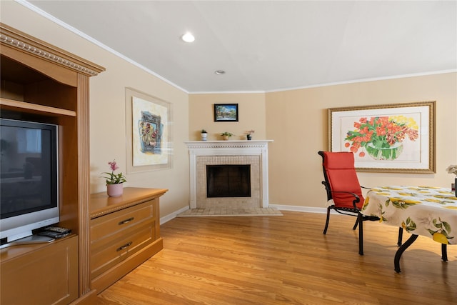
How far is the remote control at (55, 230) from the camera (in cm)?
144.2
